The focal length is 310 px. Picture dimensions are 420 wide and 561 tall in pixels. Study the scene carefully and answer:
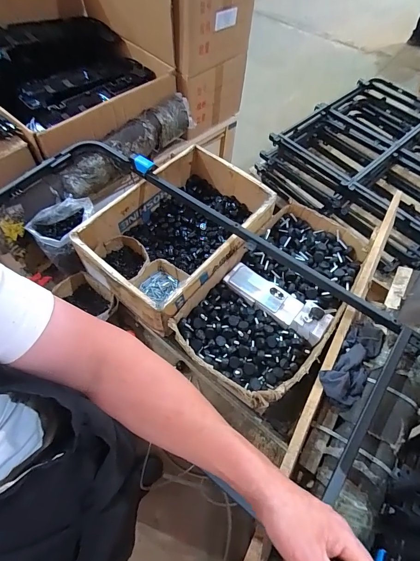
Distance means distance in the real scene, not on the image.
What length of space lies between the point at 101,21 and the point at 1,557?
162.8cm

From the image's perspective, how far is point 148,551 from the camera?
118.1 centimetres

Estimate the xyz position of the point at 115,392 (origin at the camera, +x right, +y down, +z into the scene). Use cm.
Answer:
(-11.1, 13.1, 36.6)

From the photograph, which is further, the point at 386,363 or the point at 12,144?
the point at 12,144

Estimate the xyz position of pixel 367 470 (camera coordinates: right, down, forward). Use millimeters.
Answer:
(285, 343, 564)

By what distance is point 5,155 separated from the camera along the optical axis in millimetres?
901

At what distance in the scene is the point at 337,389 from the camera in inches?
25.53

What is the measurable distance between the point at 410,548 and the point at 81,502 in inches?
20.15

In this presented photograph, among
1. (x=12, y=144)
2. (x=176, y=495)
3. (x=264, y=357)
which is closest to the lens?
(x=264, y=357)

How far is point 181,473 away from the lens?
1.258m

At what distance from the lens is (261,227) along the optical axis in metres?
0.941

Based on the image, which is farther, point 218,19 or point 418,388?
point 218,19

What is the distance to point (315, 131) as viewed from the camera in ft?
6.512

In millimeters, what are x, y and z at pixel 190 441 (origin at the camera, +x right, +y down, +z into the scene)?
(-23, 191, 371)

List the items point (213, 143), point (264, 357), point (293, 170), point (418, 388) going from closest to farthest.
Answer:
point (418, 388) < point (264, 357) < point (213, 143) < point (293, 170)

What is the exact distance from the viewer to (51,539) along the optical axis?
1.063 ft

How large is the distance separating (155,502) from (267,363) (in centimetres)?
88.0

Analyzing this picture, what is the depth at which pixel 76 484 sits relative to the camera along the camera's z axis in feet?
1.259

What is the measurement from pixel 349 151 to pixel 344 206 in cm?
55.3

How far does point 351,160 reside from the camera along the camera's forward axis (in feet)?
6.623

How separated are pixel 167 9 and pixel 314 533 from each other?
4.618 feet

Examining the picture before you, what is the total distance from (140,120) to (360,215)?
1.213m

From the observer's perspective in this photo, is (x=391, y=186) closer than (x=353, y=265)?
No
